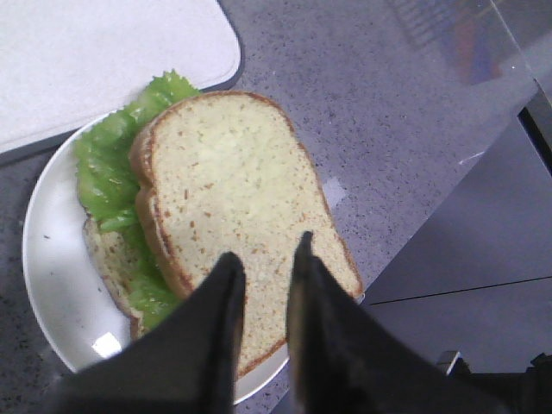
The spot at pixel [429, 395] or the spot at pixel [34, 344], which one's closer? spot at pixel [429, 395]
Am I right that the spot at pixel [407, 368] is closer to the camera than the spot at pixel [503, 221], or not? yes
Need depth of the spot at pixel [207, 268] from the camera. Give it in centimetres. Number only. 20.3
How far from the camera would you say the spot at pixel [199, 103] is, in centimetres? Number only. 22.2
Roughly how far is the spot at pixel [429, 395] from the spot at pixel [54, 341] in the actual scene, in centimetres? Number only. 18.3
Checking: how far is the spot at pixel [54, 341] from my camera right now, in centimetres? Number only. 19.2
